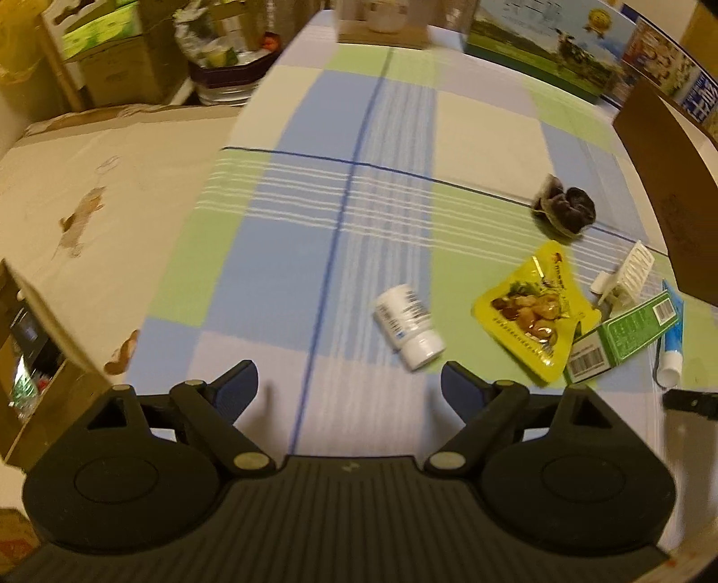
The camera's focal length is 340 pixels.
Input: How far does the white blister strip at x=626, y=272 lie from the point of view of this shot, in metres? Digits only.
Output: 0.205
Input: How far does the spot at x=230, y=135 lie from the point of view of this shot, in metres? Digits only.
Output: 0.291
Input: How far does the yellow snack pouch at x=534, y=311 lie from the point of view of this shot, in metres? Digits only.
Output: 0.209
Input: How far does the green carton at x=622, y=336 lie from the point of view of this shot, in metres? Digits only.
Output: 0.161
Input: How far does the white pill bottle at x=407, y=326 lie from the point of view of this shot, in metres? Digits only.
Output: 0.188
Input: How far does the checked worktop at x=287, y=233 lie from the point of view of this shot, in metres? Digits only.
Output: 0.243
